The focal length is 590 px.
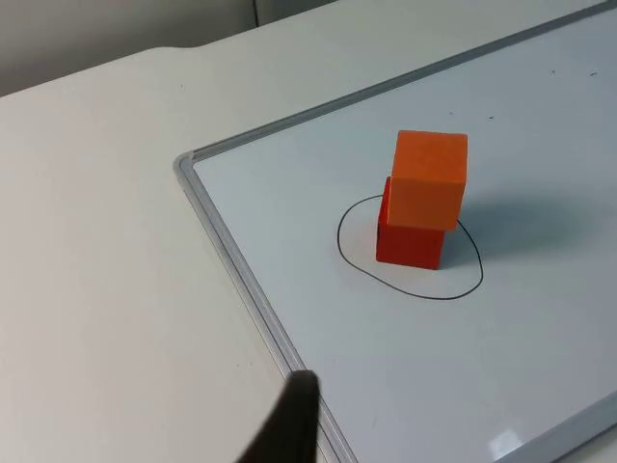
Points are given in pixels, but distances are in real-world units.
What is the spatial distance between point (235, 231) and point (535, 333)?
9.97 inches

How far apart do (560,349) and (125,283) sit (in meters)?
0.34

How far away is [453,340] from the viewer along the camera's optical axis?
42.7cm

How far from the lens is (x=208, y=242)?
1.681ft

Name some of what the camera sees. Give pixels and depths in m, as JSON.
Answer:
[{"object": "orange cube", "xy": [430, 178], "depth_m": 0.395}]

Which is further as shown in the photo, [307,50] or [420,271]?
[307,50]

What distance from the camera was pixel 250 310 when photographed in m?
0.46

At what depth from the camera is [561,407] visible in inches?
15.35

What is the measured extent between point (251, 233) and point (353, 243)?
0.291 feet

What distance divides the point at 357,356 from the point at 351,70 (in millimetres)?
370

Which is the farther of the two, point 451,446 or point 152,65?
point 152,65

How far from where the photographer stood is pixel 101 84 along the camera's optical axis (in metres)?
0.69

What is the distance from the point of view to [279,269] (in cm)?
48.0

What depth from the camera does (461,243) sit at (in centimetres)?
48.4

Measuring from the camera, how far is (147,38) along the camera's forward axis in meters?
0.77

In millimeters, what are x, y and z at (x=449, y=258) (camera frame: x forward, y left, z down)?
(475, -111, 13)

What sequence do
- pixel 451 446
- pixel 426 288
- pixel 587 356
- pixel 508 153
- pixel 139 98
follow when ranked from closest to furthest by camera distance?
pixel 451 446
pixel 587 356
pixel 426 288
pixel 508 153
pixel 139 98

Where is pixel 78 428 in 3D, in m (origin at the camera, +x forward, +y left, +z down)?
(0.408, 0.160, 0.128)
